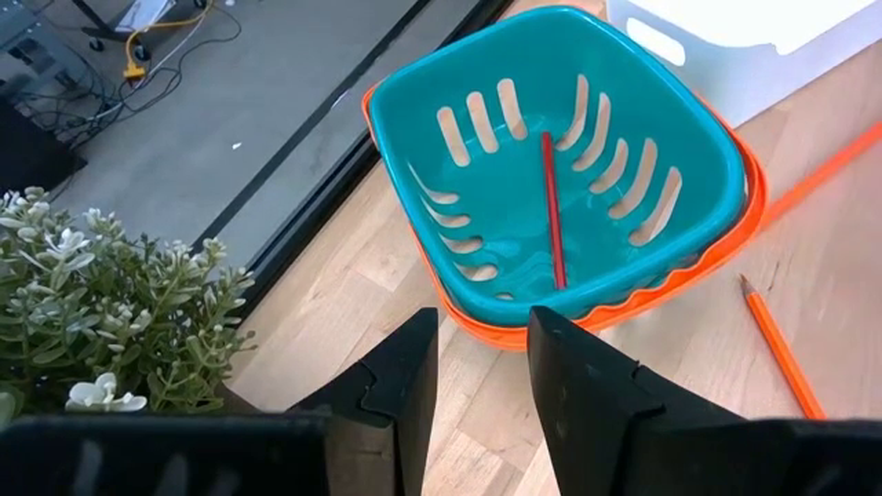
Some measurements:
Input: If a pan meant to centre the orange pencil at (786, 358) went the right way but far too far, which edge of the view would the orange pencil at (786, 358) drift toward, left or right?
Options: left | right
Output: left
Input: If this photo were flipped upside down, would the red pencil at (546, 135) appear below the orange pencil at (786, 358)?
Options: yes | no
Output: yes
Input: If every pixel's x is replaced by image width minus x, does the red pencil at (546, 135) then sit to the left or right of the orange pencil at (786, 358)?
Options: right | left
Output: right
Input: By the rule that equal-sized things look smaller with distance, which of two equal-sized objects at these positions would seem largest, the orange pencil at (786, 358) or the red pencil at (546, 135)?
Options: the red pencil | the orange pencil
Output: the orange pencil
